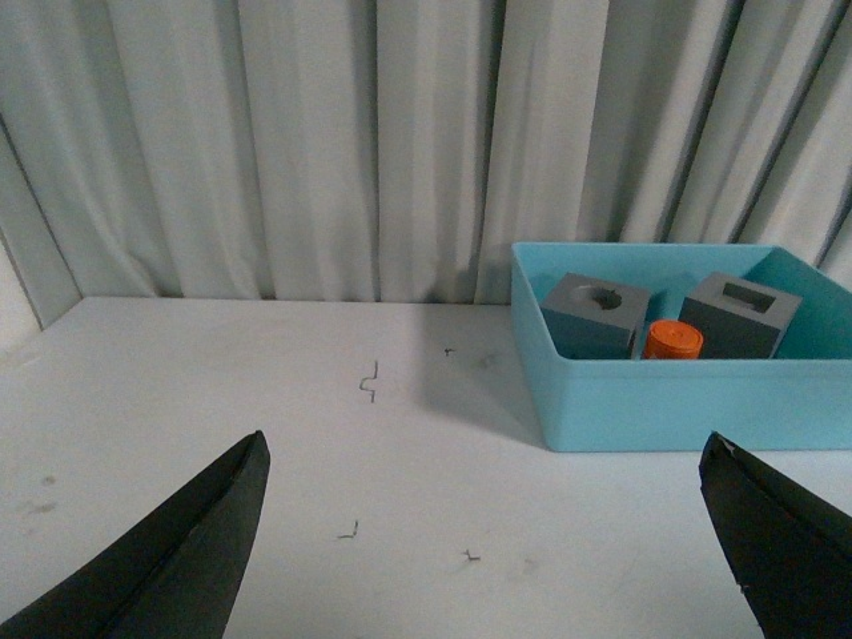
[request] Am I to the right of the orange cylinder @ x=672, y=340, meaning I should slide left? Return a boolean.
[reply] false
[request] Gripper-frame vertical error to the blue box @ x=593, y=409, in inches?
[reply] down: 7.9 in
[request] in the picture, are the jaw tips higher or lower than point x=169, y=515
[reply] higher
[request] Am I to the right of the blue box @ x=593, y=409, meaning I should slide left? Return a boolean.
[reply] false
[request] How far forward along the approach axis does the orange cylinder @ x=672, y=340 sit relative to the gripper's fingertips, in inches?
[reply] 12.7 in
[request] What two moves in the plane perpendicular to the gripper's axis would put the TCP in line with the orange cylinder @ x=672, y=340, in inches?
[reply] right: 8.3 in, down: 6.9 in
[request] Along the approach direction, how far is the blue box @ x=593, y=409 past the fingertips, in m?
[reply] 0.259 m
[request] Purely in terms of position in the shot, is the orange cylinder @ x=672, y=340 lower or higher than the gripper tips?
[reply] higher
